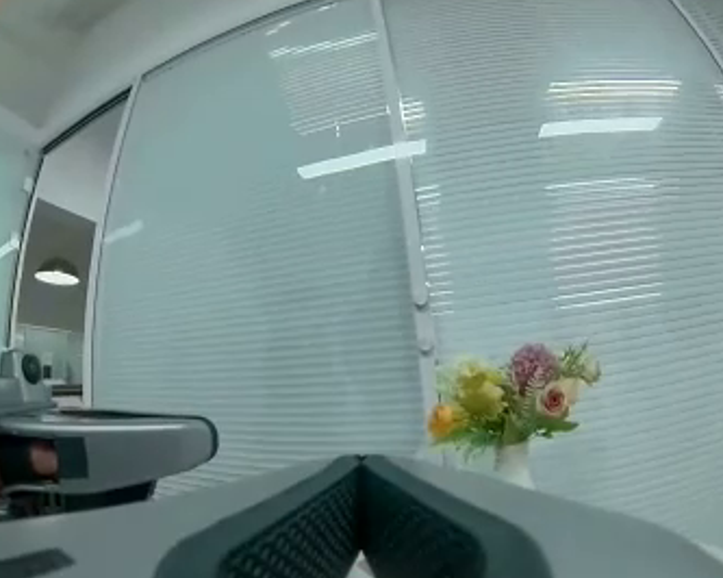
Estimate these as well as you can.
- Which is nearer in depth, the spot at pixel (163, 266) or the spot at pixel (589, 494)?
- the spot at pixel (589, 494)
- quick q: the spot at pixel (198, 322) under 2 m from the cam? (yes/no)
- yes
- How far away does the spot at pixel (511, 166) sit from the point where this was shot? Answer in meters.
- roughly 0.704 m
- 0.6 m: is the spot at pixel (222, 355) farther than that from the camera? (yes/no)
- yes
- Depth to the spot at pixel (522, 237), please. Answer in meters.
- roughly 0.666 m
